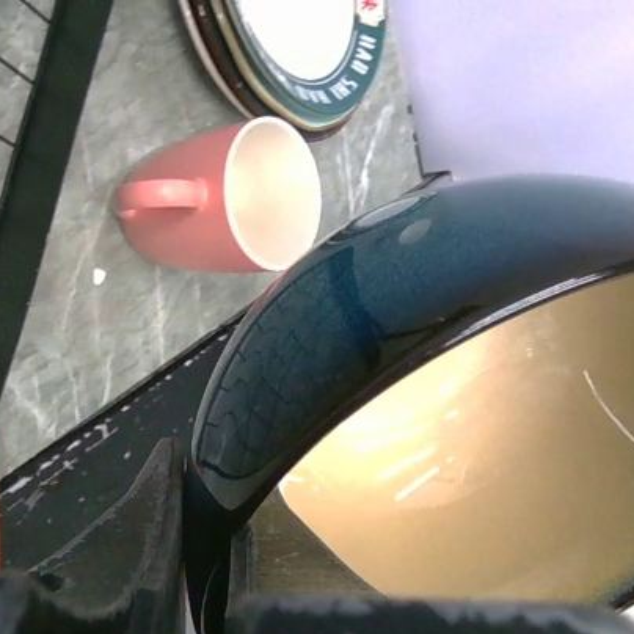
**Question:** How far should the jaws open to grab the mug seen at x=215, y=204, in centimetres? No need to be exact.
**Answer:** 7 centimetres

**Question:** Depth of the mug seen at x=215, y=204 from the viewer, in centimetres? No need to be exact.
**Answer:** 34 centimetres

